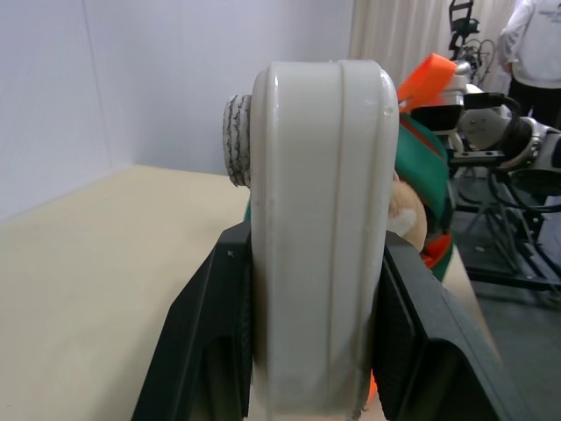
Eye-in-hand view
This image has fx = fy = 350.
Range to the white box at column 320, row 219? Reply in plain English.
The distance from the camera to the white box at column 320, row 219 is 6.5 cm.
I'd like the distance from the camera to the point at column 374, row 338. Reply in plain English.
By my estimate, the point at column 374, row 338 is 7.2 cm from the camera.
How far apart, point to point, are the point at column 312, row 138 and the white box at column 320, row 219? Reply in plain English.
The real-world distance between the point at column 312, row 138 and the white box at column 320, row 219 is approximately 1.5 cm.
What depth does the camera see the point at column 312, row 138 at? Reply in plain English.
The scene depth at the point at column 312, row 138 is 6.4 cm.
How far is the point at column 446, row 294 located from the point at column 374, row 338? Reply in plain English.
Straight-line distance, the point at column 446, row 294 to the point at column 374, row 338: 1.9 cm.
